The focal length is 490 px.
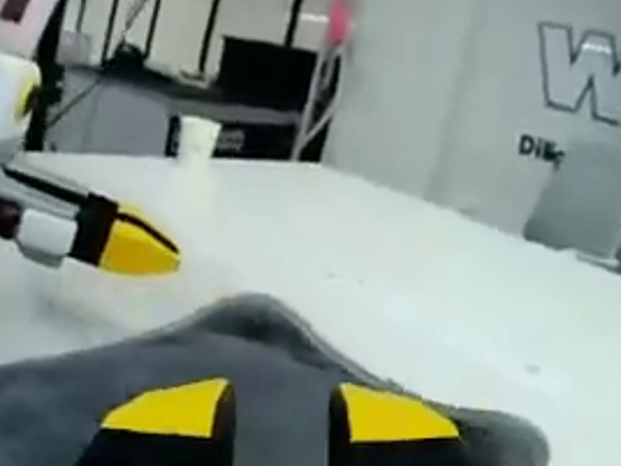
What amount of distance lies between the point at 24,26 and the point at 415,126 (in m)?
2.421

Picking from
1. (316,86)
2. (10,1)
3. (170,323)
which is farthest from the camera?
(316,86)

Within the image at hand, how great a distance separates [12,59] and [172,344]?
200 mm

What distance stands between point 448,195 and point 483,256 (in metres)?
2.125

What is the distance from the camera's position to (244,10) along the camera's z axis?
13.426 feet

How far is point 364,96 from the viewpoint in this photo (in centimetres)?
285.0

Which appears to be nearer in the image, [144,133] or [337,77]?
[144,133]

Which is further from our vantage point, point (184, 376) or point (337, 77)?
point (337, 77)

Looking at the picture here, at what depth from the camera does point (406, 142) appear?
276.5 centimetres

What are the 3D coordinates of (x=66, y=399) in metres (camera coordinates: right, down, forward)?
(-0.121, 0.090, 0.219)

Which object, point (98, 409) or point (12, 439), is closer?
point (12, 439)

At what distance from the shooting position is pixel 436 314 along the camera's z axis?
49.7 cm

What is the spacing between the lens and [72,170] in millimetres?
637

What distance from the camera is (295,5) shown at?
12.396ft

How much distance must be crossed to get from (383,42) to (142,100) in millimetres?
1450

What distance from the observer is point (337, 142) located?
2.989 metres

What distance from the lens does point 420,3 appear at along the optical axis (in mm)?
2588

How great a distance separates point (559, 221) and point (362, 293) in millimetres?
1490

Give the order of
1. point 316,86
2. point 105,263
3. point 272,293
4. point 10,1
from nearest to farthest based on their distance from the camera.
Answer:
point 105,263 → point 272,293 → point 10,1 → point 316,86

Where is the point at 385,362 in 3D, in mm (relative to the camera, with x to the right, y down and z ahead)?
(60, 104, 379)

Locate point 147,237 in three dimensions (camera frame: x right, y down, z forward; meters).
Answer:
(-0.095, 0.004, 0.277)

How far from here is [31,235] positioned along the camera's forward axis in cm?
23.6

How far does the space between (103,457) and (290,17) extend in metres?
4.158
